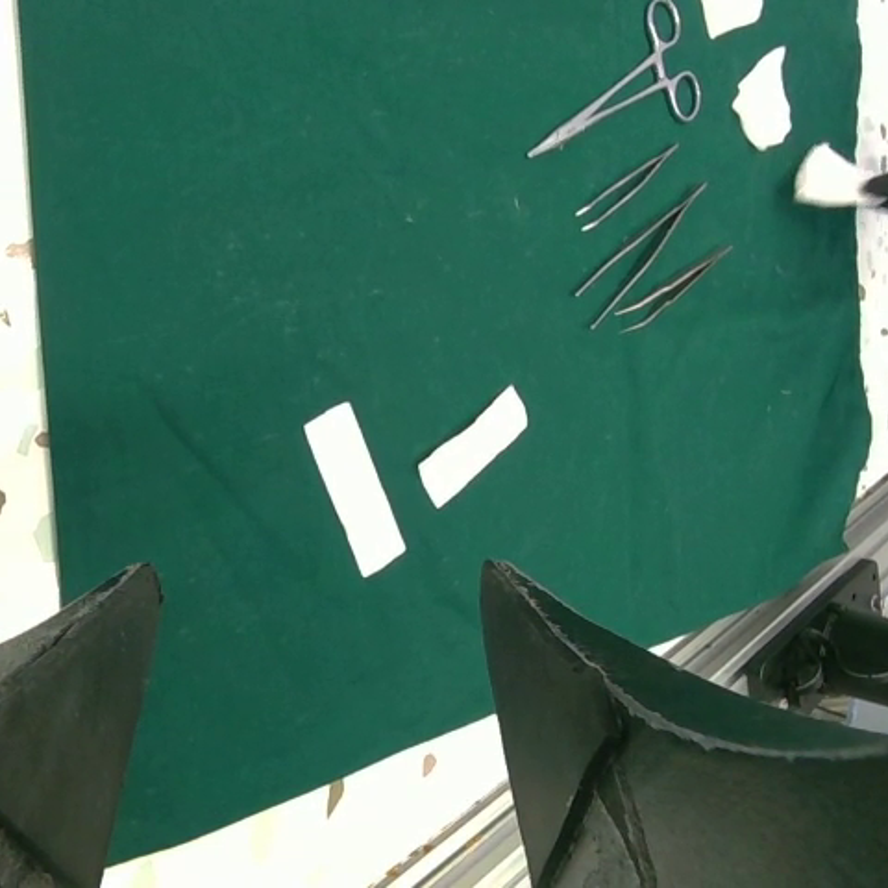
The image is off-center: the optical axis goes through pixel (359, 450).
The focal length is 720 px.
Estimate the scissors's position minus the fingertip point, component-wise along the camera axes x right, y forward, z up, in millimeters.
132, 227, 201
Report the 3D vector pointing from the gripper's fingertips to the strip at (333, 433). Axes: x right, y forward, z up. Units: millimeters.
-2, 142, 31
